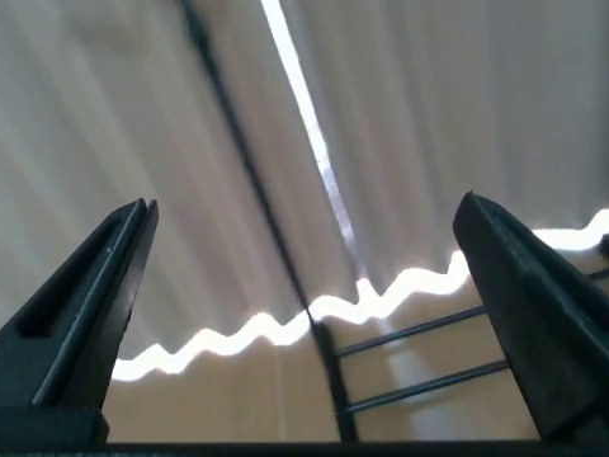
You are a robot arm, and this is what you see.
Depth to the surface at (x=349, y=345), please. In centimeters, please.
106 centimeters
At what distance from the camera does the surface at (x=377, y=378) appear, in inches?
38 inches
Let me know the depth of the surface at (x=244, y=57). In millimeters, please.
851 millimeters
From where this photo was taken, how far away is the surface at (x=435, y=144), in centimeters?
97 centimeters
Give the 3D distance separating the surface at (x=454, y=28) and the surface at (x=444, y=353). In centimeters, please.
69 centimeters
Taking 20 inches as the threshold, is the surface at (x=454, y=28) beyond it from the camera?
Yes
